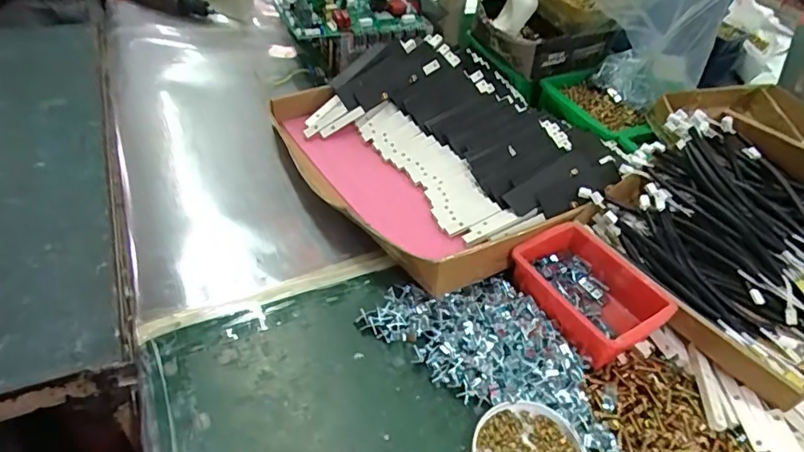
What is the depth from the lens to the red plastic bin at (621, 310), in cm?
54.6
